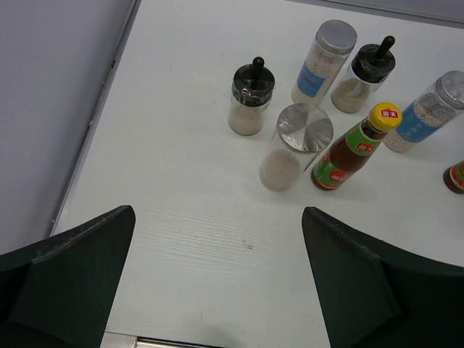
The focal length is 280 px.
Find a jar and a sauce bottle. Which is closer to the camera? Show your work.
Jar: pixel (303, 132), depth ≈ 32.9 cm
Sauce bottle: pixel (349, 154), depth ≈ 36.3 cm
Depths: 32.9 < 36.3
Answer: jar
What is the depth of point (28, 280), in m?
0.069
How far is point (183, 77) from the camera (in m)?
0.533
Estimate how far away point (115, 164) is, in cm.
46.1
